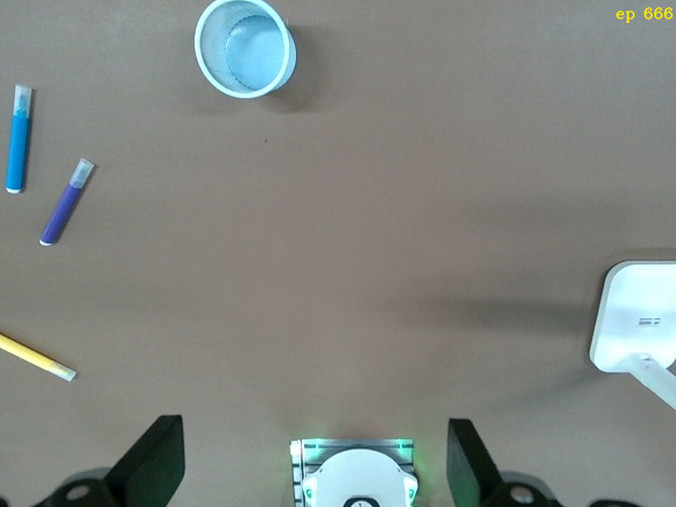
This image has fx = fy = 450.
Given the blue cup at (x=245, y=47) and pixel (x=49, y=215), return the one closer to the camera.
blue cup at (x=245, y=47)
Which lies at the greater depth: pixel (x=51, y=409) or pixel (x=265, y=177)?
pixel (x=51, y=409)
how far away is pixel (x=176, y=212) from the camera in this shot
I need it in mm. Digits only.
591
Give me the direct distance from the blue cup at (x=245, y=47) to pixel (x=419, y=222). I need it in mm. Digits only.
294
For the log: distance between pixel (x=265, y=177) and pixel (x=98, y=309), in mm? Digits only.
310
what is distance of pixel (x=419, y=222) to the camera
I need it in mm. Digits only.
586
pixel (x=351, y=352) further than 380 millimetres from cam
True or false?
true
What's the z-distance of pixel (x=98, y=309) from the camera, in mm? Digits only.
642
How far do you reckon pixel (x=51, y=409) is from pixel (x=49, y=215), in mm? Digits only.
320
